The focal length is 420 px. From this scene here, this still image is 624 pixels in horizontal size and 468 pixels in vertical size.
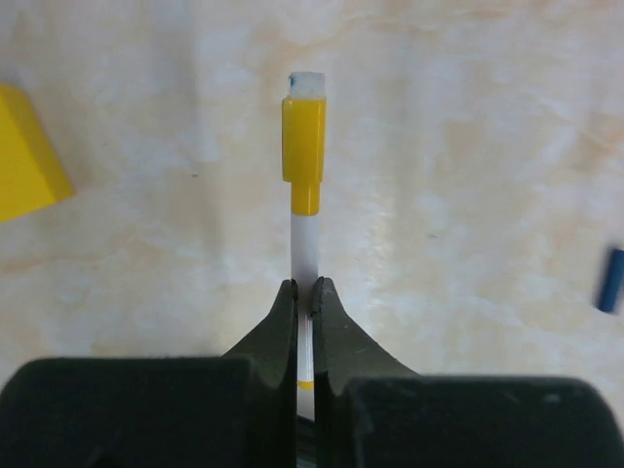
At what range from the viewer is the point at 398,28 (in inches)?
8.36

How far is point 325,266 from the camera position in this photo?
229 mm

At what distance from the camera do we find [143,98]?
19.3 cm

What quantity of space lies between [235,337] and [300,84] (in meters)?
0.15

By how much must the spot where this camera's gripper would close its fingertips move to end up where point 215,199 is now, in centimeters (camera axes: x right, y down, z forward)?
(-4.7, -3.7, 6.0)

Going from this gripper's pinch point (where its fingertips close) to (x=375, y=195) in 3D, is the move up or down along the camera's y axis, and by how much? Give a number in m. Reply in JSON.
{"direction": "up", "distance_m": 0.040}

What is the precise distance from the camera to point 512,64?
0.23 meters

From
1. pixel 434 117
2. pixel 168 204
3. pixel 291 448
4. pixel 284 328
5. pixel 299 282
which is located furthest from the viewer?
pixel 434 117

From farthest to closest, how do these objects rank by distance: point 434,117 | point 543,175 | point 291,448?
1. point 543,175
2. point 434,117
3. point 291,448

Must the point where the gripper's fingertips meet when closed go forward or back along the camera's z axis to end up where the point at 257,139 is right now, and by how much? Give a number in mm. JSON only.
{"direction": "forward", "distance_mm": 59}

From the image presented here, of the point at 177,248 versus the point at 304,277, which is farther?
the point at 177,248

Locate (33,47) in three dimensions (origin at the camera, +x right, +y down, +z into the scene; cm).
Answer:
(-12.1, -8.1, 18.0)

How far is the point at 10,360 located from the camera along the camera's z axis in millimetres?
203

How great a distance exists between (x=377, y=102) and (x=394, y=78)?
0.01 metres

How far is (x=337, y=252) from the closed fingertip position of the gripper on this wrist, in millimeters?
82

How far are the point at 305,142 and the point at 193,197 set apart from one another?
104 mm

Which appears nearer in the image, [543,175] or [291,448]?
[291,448]

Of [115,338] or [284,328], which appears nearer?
[284,328]

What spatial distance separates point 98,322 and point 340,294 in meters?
0.13

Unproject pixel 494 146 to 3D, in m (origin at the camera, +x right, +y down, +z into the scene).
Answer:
(0.103, -0.049, 0.237)

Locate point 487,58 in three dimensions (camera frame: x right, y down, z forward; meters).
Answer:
(0.094, -0.095, 0.226)

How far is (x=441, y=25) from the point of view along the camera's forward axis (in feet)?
0.71

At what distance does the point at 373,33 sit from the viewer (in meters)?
0.21

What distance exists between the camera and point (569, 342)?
27.8 centimetres

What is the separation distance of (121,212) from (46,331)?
0.230 feet

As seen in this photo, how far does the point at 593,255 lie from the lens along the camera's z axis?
268mm

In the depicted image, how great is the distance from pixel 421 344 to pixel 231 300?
0.12m
